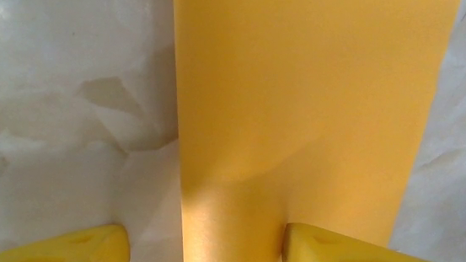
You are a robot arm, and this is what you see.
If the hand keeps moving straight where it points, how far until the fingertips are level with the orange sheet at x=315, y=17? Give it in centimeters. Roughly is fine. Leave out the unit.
2

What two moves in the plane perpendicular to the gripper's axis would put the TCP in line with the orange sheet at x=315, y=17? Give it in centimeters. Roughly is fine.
3 to the right, 6 up

